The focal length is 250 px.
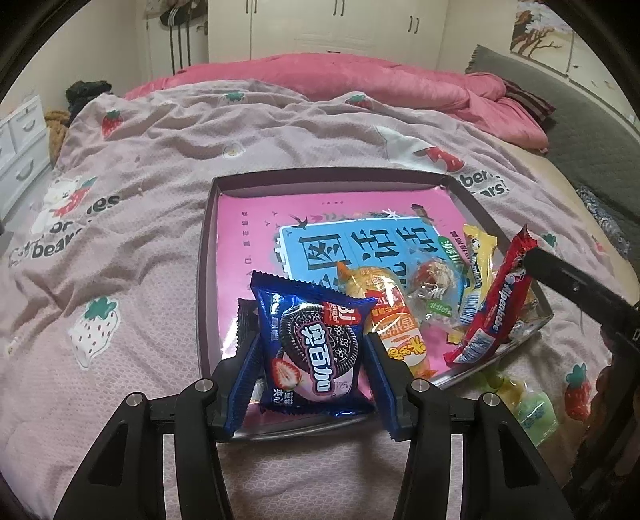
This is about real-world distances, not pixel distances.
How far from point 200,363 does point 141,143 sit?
38.3cm

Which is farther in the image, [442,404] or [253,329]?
[253,329]

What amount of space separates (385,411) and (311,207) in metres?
0.208

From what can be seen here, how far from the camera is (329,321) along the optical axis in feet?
0.375

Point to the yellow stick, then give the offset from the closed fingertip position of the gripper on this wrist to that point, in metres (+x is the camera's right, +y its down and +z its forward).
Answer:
(476, 272), offset (0.134, -0.036, 0.043)

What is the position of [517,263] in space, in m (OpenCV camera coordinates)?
(0.128, -0.007, 0.118)

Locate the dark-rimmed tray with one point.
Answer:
[202, 256]

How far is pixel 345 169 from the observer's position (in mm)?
253

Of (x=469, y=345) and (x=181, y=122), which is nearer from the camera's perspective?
(x=469, y=345)

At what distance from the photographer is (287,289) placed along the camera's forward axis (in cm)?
12.0

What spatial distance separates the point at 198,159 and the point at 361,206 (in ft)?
0.746

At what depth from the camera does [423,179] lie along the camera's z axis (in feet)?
0.915

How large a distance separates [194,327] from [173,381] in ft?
0.141

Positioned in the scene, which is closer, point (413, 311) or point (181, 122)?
point (413, 311)

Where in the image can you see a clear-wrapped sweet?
[434, 288]

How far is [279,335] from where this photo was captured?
10.8 centimetres

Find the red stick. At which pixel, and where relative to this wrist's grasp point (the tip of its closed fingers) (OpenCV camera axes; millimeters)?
(496,304), offset (119, -15, -1)

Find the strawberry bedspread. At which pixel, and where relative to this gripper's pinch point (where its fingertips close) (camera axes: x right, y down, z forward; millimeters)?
(140, 160), offset (-239, -190, 119)

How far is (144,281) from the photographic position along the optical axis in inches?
6.93

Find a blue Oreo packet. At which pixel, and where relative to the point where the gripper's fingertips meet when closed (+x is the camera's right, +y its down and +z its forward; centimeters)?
(316, 340), offset (0.1, -0.5, -2.2)

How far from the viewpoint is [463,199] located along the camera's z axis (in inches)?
10.64

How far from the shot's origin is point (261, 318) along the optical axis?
0.371ft

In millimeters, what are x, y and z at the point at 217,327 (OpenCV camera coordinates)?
(-66, 36, 155)
